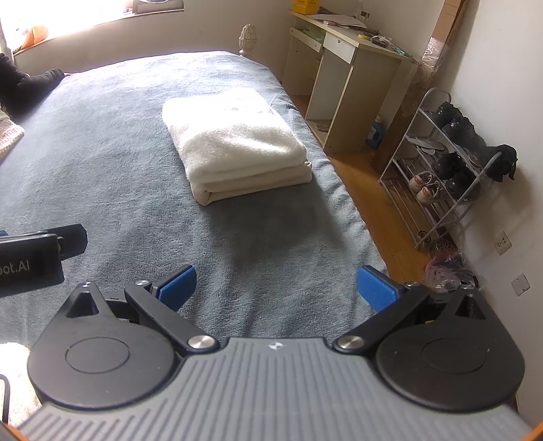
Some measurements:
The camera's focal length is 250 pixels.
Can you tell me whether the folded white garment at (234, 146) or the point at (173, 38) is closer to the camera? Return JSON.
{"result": "folded white garment at (234, 146)"}
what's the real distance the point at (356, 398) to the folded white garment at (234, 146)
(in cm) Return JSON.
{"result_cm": 42.4}
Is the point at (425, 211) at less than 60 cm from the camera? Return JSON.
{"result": false}
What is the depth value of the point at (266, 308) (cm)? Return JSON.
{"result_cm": 35.6}
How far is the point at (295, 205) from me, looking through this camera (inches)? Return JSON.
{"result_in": 19.7}
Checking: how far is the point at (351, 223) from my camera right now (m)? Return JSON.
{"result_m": 0.511}
